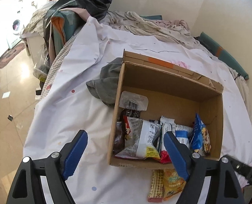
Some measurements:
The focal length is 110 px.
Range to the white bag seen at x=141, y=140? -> 20 centimetres.
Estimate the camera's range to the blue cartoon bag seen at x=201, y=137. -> 21 centimetres.
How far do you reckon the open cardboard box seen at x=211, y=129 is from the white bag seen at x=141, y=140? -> 22 centimetres.
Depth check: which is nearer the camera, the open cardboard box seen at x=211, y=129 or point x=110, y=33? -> The open cardboard box seen at x=211, y=129.
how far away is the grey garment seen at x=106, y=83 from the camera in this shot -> 32 centimetres.
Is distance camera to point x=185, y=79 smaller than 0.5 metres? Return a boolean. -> True
